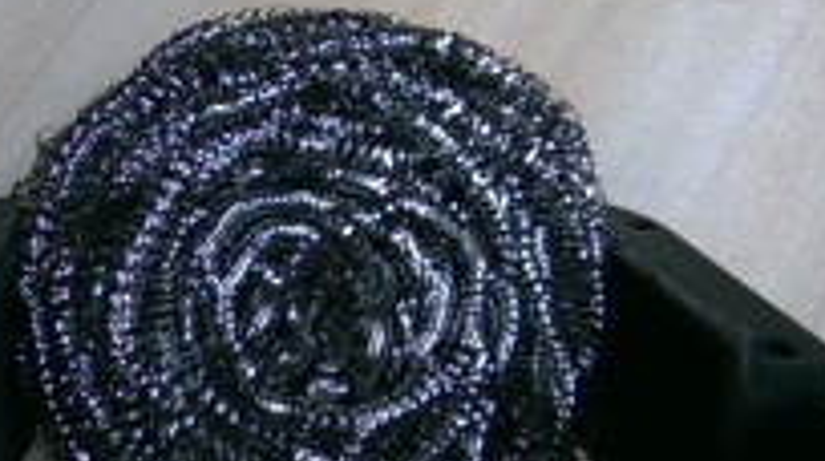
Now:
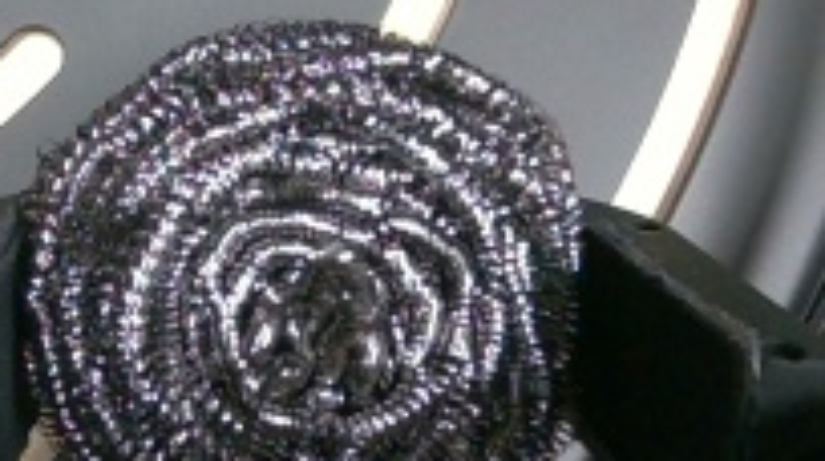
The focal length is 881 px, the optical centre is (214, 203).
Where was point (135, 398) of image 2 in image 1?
moved
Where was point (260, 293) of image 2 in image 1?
moved
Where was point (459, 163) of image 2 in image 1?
moved
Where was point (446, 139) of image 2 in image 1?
moved
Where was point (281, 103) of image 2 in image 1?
moved
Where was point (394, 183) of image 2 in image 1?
moved
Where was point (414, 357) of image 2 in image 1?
moved
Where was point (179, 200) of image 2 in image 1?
moved
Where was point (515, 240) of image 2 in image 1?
moved
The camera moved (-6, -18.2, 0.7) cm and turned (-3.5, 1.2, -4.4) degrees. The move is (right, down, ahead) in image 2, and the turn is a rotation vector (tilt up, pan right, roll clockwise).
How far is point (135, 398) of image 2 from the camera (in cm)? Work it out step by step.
Same point in image 1: it moved, so can't triangulate
Depth by eye ~ 8.0 cm
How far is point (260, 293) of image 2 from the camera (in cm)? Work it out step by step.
Same point in image 1: it moved, so can't triangulate
Depth by eye ~ 7.8 cm
